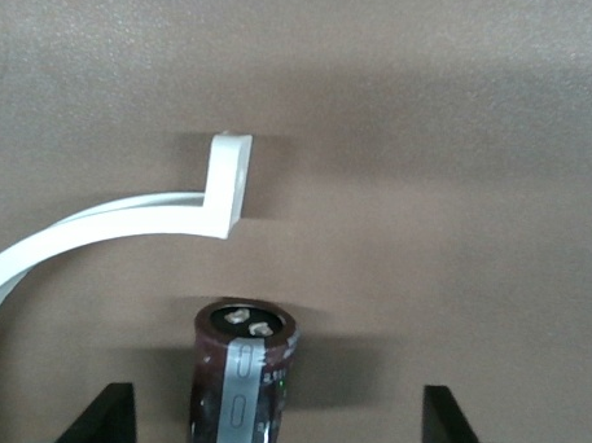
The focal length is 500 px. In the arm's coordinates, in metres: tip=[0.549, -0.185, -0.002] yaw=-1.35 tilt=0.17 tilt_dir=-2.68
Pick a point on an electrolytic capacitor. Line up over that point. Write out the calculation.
Electrolytic capacitor: pixel (240, 411)
Going straight down, the gripper lands at: (278, 414)
Error right in the image ≈ -0.009 m
Error up in the image ≈ 0.017 m
Image right, in the arm's axes = (cos(yaw), sin(yaw)) = (cos(-1.35), sin(-1.35)) = (0.219, -0.976)
Image up, in the arm's axes = (-sin(yaw), cos(yaw)) = (0.976, 0.219)
Move = error right × image right + error up × image up = -0.009 × (0.219, -0.976) + 0.017 × (0.976, 0.219) = (0.015, 0.013) m
New position = tip + move = (0.549, -0.185) + (0.015, 0.013) = (0.564, -0.172) m
Distance to move = √(0.015² + 0.013²) = 0.01985 m
Already lined up (within 0.02 m)? 0.01985 < 0.02, so yes
